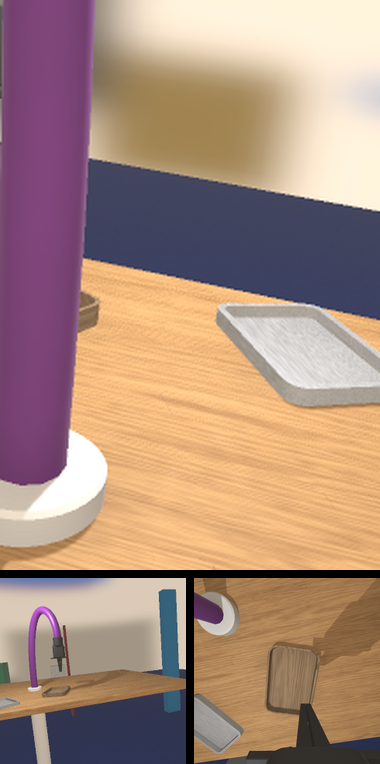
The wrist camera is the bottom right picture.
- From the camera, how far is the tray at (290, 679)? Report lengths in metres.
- The z-distance from the camera to the tray at (290, 679) is 0.263 metres.
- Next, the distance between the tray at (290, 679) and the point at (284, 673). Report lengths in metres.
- The direct distance between the tray at (290, 679) and the point at (284, 673) works out to 0.022 metres.
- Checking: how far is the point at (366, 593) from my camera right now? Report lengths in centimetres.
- Seen from the camera, the point at (366, 593) lies at a depth of 19.7 centimetres.
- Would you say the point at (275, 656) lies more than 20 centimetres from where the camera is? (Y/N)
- Y
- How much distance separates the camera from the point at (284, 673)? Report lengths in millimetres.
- The distance between the lens and the point at (284, 673) is 261 millimetres.
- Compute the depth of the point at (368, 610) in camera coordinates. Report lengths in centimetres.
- The distance from the camera to the point at (368, 610) is 20.4 centimetres.
